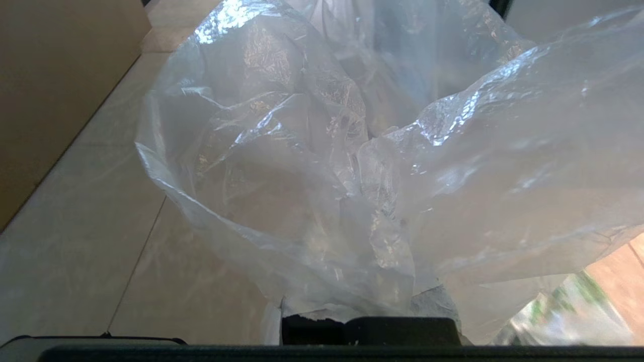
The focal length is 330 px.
Input: closest to cam between the spot at pixel x=45, y=80 and the spot at pixel x=115, y=24?
Output: The spot at pixel x=45, y=80.
Input: Give an estimate of the distance between the spot at pixel x=175, y=301 and the spot at pixel x=83, y=102.
Output: 829 mm.
Input: Does the spot at pixel x=83, y=102 appear deeper in the image than the spot at pixel x=77, y=322? Answer yes or no.
Output: Yes.
